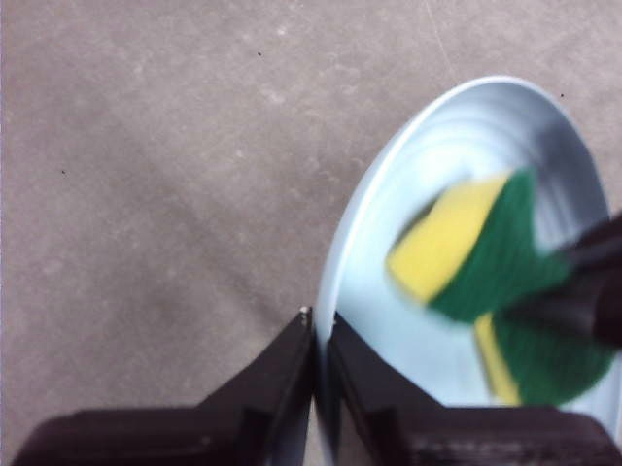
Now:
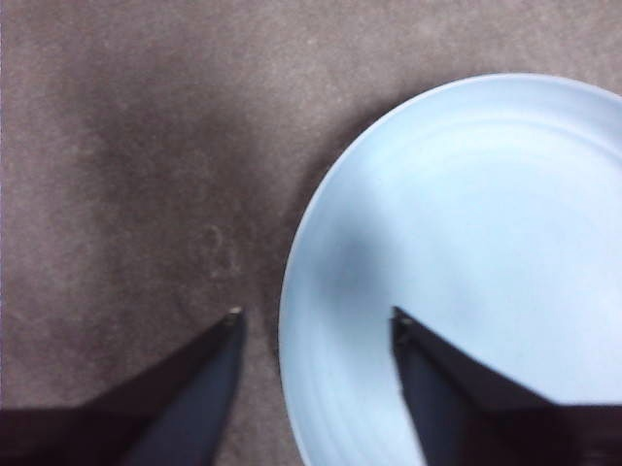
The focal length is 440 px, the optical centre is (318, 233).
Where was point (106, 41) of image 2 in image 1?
out of view
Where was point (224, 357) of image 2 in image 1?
on the gripper
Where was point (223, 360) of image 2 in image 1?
on the gripper
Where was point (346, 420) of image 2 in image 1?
out of view
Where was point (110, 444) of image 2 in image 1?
on the gripper
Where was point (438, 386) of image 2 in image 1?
on the gripper
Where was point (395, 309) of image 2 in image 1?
on the gripper
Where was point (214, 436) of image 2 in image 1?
on the gripper
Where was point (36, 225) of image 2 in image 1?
out of view
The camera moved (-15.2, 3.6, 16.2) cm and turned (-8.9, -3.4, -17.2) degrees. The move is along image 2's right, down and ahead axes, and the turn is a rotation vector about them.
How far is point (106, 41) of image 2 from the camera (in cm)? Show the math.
Same point in image 1: out of view, so can't triangulate
Estimated depth ~ 20.5 cm
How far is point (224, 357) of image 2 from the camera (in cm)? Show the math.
Same point in image 1: it moves with the camera, so can't triangulate
Estimated depth ~ 10.8 cm
